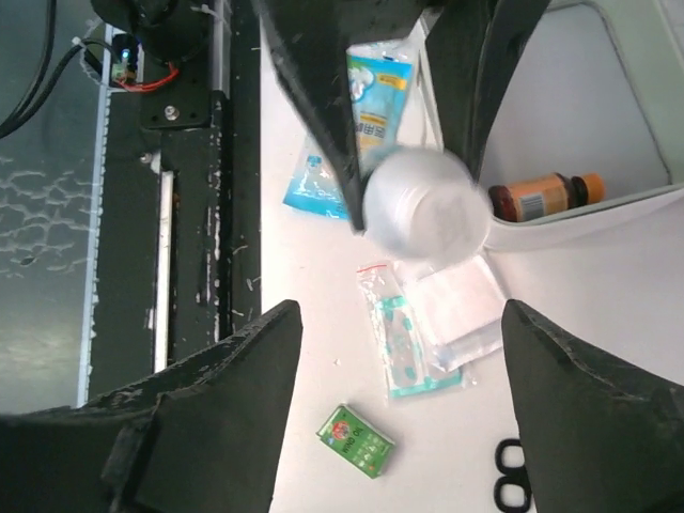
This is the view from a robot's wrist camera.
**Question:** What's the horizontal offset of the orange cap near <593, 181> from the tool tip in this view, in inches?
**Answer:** right by 6.8

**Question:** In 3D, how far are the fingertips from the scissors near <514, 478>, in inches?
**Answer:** 12.7

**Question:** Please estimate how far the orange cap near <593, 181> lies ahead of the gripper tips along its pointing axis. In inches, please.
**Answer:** 9.2

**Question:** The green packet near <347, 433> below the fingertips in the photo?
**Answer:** yes

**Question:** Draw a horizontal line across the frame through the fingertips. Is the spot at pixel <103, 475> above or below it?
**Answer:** below

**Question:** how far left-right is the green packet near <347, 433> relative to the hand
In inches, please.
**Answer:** left by 1.9

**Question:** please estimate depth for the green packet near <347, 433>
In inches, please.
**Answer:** 15.5

